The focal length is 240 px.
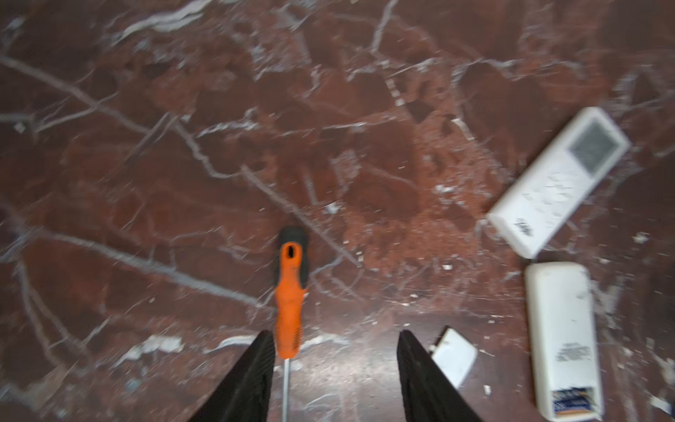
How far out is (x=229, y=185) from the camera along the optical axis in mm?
219

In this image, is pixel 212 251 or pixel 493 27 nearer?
pixel 212 251

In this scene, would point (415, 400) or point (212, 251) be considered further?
point (212, 251)

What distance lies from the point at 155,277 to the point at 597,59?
0.503 m

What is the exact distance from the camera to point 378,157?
9.20 inches

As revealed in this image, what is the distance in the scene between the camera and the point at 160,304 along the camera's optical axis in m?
0.206

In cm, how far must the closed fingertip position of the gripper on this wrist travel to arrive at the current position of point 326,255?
12.9

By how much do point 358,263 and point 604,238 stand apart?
0.864ft

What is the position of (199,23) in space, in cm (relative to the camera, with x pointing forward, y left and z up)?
(22.8, 13.2, 16.8)

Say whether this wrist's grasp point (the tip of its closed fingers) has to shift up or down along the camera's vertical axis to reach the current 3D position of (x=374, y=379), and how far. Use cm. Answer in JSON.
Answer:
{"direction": "down", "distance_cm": 9.5}

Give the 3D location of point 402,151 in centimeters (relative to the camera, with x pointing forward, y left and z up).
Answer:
(23.6, -6.6, 5.5)

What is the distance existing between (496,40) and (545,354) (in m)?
0.298

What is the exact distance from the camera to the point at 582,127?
0.780 ft

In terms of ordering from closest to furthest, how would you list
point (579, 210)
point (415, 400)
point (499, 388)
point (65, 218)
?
point (415, 400) → point (65, 218) → point (499, 388) → point (579, 210)

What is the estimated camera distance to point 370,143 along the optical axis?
9.21 inches

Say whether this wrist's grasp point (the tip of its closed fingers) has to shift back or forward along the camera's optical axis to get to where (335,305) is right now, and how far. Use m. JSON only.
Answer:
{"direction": "forward", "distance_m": 0.125}

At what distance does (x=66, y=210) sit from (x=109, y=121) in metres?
0.081

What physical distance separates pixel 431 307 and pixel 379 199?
10.9 cm

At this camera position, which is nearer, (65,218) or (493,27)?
(65,218)

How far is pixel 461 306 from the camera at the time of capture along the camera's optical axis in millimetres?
229

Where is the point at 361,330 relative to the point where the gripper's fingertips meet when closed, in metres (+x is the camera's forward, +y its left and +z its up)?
(0.125, -0.024, -0.053)

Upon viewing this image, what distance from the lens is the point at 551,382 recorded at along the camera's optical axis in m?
0.215

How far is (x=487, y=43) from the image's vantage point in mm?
254

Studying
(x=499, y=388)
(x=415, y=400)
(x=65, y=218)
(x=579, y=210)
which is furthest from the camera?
(x=579, y=210)

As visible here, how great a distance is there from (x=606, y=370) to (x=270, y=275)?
13.61 inches

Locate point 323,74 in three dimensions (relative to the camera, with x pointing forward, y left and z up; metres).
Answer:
(0.235, 0.013, 0.126)

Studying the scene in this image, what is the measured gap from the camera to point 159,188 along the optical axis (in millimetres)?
213
